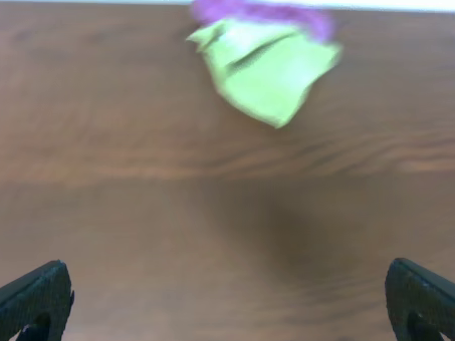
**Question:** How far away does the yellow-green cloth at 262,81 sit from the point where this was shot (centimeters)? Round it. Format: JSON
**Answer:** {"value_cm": 43}

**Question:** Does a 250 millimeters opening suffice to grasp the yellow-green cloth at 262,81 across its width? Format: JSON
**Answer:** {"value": true}

